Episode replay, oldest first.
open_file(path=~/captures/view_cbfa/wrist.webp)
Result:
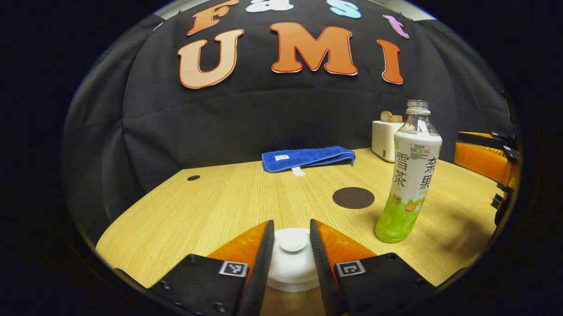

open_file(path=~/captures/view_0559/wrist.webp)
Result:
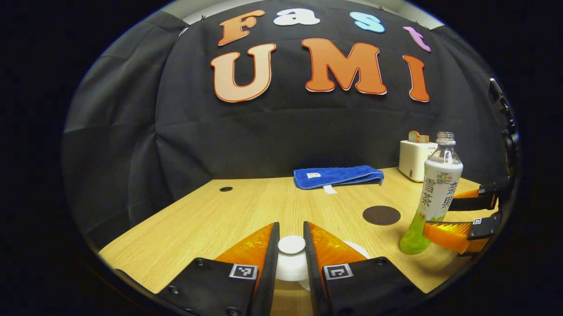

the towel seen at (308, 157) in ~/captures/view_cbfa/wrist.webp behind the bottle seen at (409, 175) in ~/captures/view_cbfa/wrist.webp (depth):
46 cm.
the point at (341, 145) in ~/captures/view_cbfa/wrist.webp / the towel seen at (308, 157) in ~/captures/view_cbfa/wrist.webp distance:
19 cm.
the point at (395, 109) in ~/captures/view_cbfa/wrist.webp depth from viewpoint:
51 cm.
